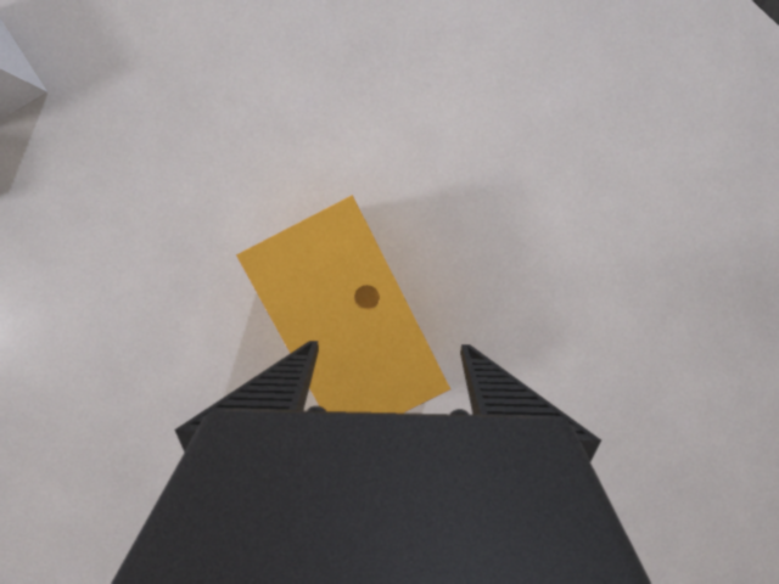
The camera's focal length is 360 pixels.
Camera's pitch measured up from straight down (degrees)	6
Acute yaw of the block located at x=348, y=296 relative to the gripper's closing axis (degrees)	62
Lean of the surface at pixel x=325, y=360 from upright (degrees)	90
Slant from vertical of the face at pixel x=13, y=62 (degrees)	0
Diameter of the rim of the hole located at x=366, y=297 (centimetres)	1.2
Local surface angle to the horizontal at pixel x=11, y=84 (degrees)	90
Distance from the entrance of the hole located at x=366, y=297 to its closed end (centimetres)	0.6
